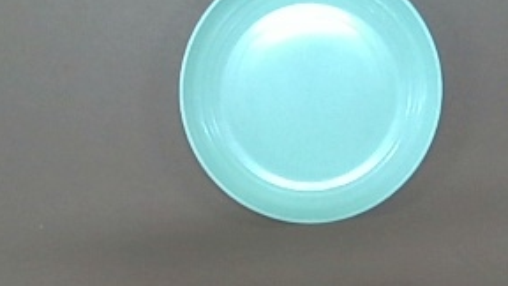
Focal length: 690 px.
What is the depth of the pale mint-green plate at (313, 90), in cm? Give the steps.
Physical size ~ 19.7 cm
Opposite edges: (180, 90), (441, 90)
Apparent size = 441 - 180 = 261 px
Depth = focal length * physical size / apparent size = 690 * 19.7 / 261 = 52.1 cm
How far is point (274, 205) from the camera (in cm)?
54.1
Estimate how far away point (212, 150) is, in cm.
52.9
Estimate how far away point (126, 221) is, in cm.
56.0
